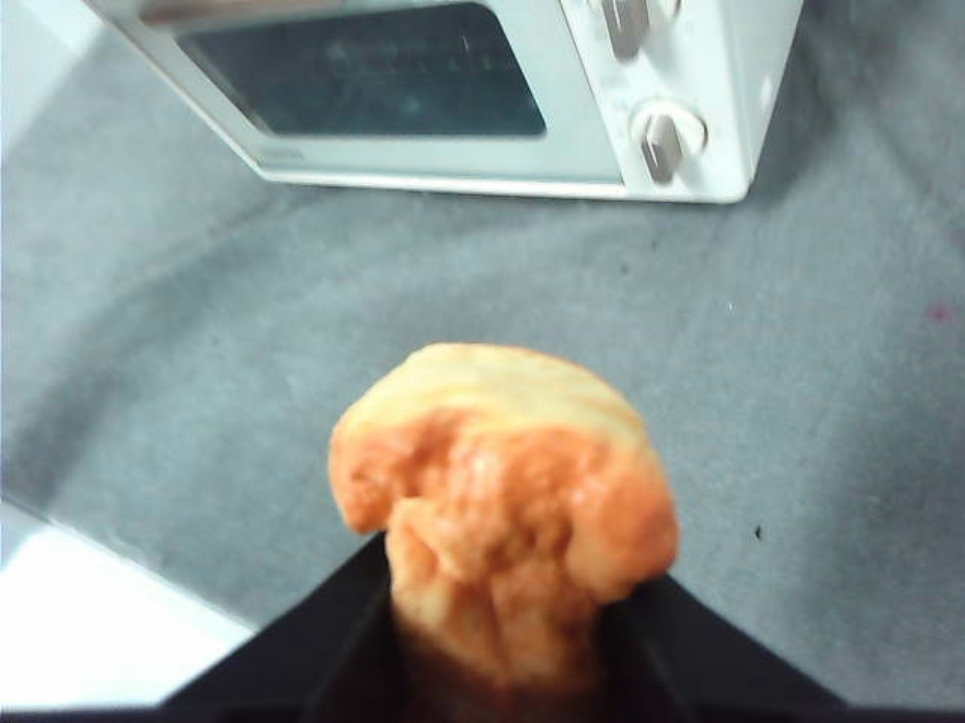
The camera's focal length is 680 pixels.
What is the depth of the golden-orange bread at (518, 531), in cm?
8.6
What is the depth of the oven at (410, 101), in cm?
43.1
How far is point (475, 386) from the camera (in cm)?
9.3
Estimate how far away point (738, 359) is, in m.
0.34
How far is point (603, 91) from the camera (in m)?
0.31
